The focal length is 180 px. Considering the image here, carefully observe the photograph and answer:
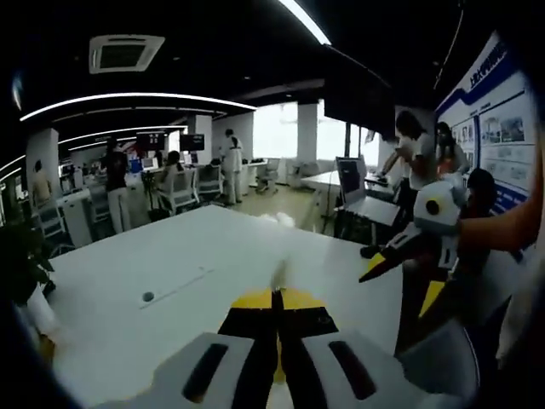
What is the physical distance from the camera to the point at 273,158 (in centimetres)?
495.6

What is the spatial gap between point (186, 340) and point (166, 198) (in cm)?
253.3

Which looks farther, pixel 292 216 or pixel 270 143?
pixel 270 143

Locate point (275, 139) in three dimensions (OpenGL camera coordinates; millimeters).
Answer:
(-25, 1993, -5263)

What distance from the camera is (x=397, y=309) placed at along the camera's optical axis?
1.134 feet

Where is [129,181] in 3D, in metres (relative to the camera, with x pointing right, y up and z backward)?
(-2.714, 0.435, -2.485)

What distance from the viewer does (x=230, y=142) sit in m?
3.566

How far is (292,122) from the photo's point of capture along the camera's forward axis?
16.009 feet

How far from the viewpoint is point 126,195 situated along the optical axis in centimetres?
197.1

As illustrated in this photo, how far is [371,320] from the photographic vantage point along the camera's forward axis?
1.095 ft

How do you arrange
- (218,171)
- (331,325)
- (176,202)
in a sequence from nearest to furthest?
(331,325), (176,202), (218,171)

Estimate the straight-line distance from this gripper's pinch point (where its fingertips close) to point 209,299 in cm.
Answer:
40.1

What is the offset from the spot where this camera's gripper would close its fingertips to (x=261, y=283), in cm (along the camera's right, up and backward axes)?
(-4.0, -18.3, -37.7)

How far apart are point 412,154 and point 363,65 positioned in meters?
0.913

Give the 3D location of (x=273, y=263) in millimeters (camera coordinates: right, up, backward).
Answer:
(-9, -203, -599)

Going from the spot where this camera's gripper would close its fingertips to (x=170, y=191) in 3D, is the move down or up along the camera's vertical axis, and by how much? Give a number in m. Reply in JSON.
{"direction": "up", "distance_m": 0.244}

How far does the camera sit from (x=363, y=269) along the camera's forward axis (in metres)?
0.544

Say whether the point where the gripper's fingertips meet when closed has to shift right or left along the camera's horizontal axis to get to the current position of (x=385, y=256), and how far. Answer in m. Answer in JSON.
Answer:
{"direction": "right", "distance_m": 0.156}

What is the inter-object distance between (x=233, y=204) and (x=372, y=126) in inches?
132.14

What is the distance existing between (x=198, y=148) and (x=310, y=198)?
2800mm

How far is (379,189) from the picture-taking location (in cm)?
188.0

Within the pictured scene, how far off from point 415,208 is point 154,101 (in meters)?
5.761

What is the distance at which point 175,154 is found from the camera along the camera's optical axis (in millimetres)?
2398

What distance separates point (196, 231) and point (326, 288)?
0.649 metres

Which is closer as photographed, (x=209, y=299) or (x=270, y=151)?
(x=209, y=299)

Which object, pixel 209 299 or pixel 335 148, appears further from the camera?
pixel 335 148

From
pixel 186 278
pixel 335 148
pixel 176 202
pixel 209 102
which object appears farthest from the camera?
pixel 209 102
